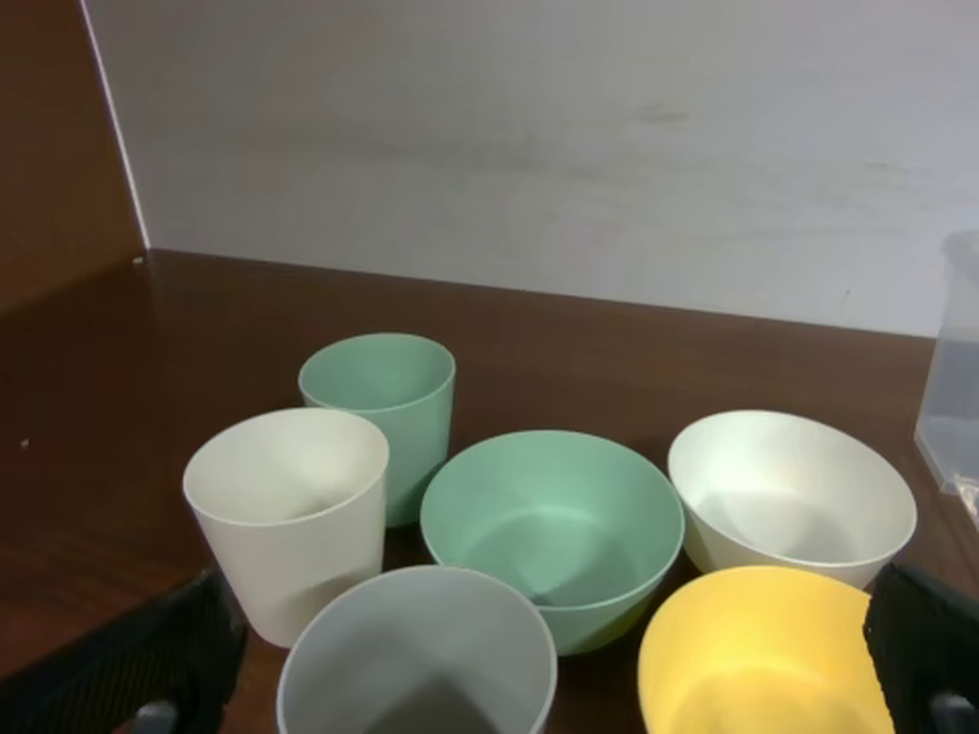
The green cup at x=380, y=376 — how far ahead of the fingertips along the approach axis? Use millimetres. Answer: I'd say 260 millimetres.
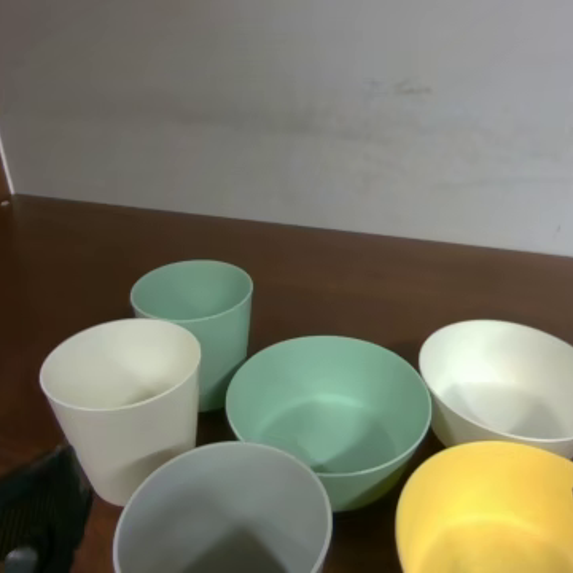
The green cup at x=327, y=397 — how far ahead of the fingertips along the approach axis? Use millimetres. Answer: I'd say 224 millimetres.
